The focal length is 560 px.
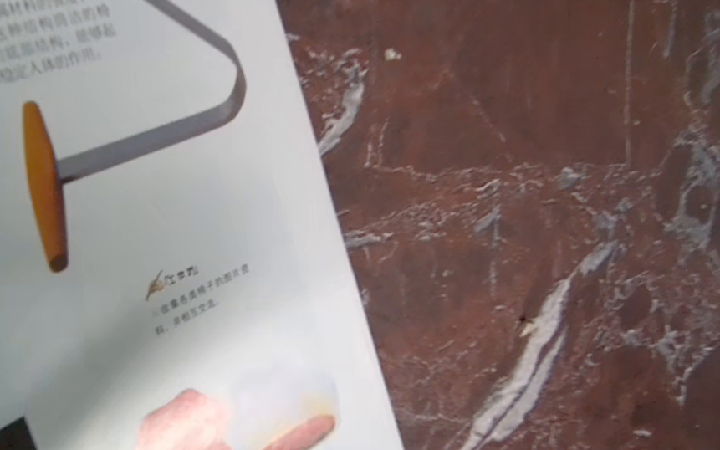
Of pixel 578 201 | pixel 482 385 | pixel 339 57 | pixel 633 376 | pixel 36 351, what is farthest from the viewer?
pixel 633 376

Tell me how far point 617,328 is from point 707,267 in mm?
62

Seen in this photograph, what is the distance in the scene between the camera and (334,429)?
17.0 cm

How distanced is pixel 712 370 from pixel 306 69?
0.226 meters

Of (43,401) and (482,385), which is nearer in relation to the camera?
(43,401)

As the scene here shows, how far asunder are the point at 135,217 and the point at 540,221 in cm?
14.5

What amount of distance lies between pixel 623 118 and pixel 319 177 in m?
0.138

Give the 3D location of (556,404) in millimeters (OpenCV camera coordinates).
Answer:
(67, 60, 226)

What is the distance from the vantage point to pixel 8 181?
0.114 m

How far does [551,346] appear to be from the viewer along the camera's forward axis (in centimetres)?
22.3

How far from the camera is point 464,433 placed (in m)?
0.200

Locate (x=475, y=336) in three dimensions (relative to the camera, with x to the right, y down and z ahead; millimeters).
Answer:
(36, 34, 201)

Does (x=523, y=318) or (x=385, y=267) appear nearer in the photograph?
(x=385, y=267)

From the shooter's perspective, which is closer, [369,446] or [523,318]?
[369,446]

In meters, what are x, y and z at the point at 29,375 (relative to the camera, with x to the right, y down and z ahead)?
(-0.076, 0.033, 0.118)

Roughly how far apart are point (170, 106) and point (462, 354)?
0.122 metres

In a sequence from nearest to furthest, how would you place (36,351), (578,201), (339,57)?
(36,351)
(339,57)
(578,201)

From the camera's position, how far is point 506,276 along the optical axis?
20.9 centimetres

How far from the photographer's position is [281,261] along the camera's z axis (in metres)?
0.157

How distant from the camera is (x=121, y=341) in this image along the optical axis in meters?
0.131

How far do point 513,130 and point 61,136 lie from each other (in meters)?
0.150

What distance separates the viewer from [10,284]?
0.115 m

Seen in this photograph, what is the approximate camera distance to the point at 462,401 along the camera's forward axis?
0.199 m
